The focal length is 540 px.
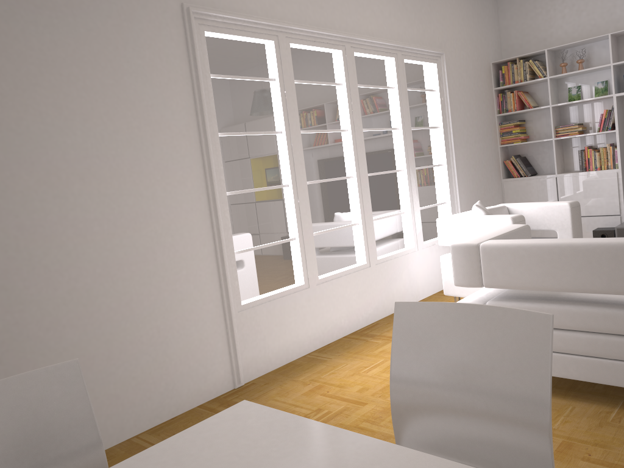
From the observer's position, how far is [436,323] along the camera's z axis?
1.60 meters

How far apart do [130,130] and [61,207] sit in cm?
60

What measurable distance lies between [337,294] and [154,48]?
2.33 m

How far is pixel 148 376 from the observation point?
3166mm

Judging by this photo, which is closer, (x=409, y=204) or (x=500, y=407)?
(x=500, y=407)

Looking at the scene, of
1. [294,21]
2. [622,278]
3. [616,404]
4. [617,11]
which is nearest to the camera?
[622,278]

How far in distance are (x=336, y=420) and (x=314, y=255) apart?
1.53 m

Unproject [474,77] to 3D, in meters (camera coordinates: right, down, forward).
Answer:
(1.92, -1.72, 6.39)

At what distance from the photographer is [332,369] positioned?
375cm

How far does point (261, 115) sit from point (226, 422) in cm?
284

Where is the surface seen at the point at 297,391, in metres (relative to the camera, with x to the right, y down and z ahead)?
(-0.10, 1.08, 3.44)

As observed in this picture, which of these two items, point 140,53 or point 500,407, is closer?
point 500,407

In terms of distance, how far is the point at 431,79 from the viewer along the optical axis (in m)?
5.75

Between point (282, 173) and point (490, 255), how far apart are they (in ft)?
5.61

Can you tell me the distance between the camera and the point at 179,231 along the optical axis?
3.35 m

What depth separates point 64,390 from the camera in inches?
56.8

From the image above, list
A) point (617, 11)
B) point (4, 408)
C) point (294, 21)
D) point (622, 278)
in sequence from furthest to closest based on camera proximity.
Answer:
point (617, 11)
point (294, 21)
point (622, 278)
point (4, 408)

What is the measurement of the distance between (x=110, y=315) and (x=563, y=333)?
8.03ft

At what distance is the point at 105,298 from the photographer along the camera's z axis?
9.81ft

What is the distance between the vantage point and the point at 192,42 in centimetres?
344

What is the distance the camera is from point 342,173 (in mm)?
4607

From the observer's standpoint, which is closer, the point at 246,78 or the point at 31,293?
the point at 31,293

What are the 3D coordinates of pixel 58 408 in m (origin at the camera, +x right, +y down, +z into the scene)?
(-0.67, 0.49, 1.42)
